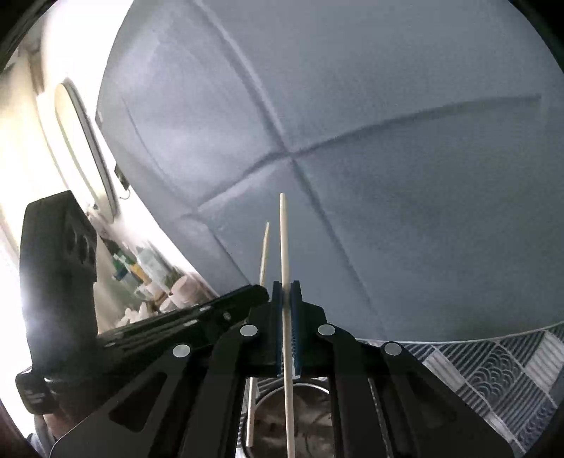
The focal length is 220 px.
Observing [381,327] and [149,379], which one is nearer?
[149,379]

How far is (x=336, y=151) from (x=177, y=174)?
21.6 cm

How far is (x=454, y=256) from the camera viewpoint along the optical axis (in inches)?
5.61

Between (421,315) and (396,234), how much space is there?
133mm

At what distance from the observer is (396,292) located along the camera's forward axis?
206 millimetres

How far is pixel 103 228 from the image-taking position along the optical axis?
0.798 meters

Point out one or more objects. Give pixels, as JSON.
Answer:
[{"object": "oval mirror", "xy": [88, 148]}]

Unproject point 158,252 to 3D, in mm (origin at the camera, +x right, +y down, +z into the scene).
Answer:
(-358, 51, 556)

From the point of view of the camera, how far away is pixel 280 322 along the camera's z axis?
3.51 inches

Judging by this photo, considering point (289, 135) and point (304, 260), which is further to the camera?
point (304, 260)

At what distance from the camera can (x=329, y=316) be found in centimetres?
30.9

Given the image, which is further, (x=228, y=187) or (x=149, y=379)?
(x=228, y=187)

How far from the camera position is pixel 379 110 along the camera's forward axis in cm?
11.0

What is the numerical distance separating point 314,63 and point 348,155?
0.070 m

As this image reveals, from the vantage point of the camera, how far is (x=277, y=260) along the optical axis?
27.3 cm

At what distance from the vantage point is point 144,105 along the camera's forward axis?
20.3 cm

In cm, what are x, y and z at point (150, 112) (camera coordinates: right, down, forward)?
(-16.7, -15.5, 20.6)

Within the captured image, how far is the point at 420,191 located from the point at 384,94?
0.071 m
